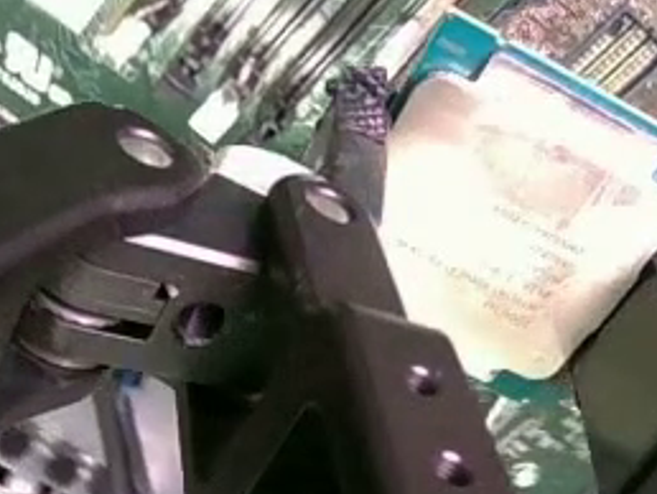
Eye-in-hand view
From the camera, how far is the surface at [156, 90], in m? I'd say 0.231 metres.
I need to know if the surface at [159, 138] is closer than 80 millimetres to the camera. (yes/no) No
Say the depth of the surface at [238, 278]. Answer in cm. Roughly 10.5 centimetres from the viewpoint.
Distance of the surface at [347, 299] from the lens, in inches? That's 3.8 inches.
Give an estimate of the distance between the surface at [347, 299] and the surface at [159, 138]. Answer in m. Close to 0.029 metres.
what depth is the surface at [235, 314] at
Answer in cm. Depth: 10.7 centimetres.
